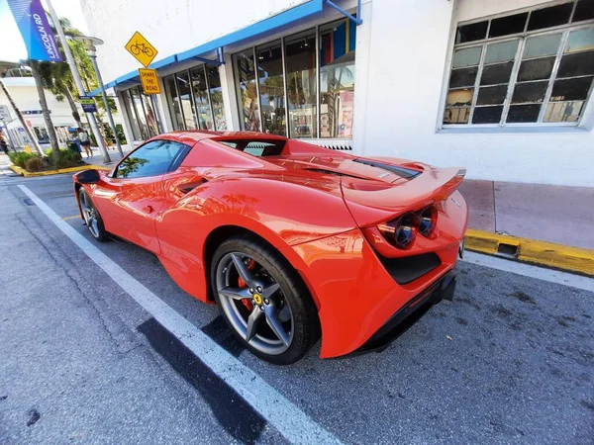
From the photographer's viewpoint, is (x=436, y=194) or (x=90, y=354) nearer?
(x=436, y=194)

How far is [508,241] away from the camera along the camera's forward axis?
2.93 meters

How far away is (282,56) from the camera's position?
7438 mm

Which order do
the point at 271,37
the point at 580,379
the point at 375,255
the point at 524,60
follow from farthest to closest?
1. the point at 271,37
2. the point at 524,60
3. the point at 580,379
4. the point at 375,255

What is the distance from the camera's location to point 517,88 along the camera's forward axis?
4727 mm

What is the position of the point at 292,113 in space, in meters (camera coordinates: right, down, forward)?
(-0.13, -3.24, 7.90)

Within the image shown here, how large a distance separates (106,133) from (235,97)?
25.8 metres

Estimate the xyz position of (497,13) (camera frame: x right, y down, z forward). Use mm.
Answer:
(3349, -3498, 4453)

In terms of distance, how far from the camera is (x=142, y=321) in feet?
6.73

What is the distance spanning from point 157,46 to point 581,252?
1322cm

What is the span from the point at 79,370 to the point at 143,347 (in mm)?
347

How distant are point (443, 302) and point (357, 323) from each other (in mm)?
1318

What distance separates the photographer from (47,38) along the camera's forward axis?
9.92 meters

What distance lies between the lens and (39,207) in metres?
5.64

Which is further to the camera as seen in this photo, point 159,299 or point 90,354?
point 159,299

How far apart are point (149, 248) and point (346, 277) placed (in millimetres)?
1873

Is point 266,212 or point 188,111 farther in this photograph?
point 188,111

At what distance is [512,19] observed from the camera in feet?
14.6

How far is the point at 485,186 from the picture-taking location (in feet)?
15.5

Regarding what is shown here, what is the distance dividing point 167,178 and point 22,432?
64.1 inches

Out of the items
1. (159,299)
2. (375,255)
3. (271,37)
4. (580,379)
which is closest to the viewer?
(375,255)

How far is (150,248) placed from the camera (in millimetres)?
2293

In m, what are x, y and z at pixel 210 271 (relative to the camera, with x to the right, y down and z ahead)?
(-0.59, 0.34, 1.82)
